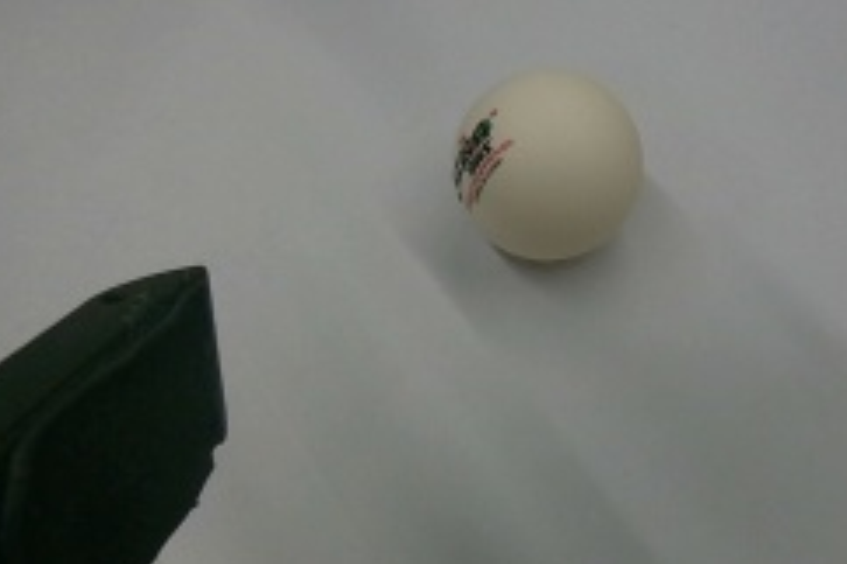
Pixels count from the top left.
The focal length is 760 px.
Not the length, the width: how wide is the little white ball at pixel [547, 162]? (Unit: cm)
3.7 centimetres
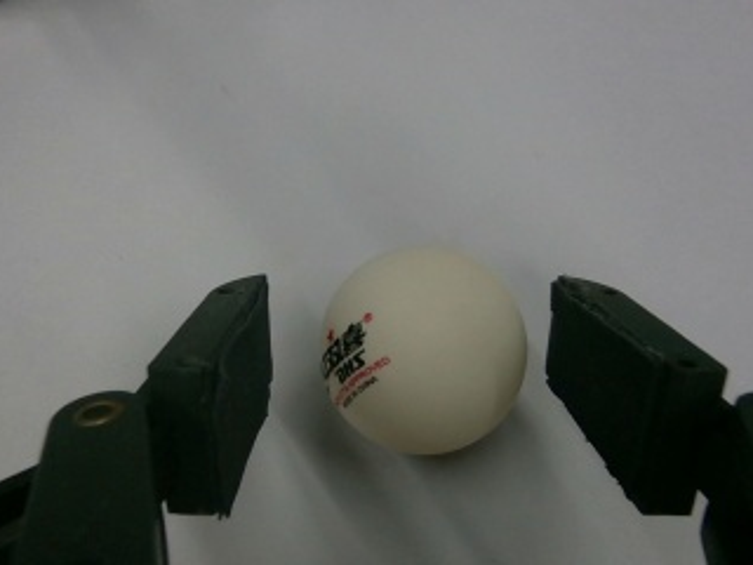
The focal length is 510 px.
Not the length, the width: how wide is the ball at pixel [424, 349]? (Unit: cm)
3.5 centimetres
